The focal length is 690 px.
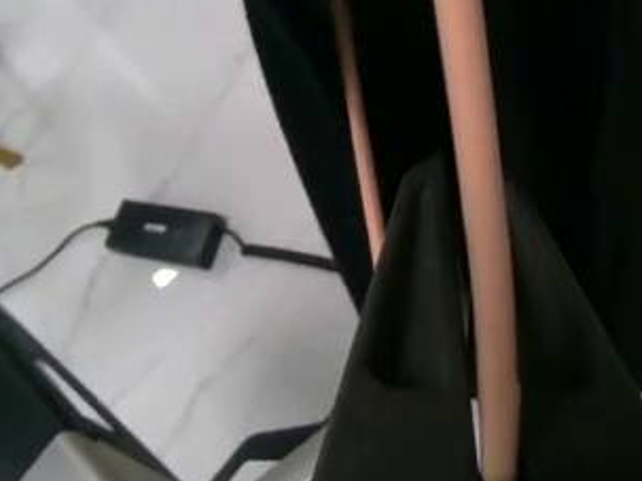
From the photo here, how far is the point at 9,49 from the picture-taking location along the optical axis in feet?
5.51

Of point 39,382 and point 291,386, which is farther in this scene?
point 291,386

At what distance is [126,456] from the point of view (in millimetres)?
442

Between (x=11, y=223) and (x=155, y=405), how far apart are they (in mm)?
535

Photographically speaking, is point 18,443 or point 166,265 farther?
point 166,265

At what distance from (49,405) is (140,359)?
2.835 feet

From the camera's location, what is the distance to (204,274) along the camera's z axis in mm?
1297

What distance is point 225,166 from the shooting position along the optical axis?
135.4 cm

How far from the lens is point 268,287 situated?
4.070 feet

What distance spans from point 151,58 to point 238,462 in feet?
3.12

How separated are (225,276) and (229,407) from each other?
0.23 metres

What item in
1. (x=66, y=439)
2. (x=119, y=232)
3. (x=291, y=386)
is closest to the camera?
(x=66, y=439)

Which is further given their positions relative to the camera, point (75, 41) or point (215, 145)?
point (75, 41)

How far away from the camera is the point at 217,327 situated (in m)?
1.25

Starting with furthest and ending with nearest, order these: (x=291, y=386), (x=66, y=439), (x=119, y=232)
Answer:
(x=119, y=232) > (x=291, y=386) > (x=66, y=439)

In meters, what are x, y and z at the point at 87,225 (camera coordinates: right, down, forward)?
(-0.455, -0.032, 1.423)

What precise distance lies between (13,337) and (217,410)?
763 mm

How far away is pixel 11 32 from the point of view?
1.70 m

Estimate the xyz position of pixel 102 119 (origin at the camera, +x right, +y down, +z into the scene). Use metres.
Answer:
(-0.456, -0.258, 1.502)

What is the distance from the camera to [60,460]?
42.2 cm

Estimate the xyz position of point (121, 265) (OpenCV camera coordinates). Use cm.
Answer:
(-37.3, 4.5, 136.5)

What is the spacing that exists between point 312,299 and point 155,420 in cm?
33.9

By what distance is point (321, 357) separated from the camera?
1.17 meters
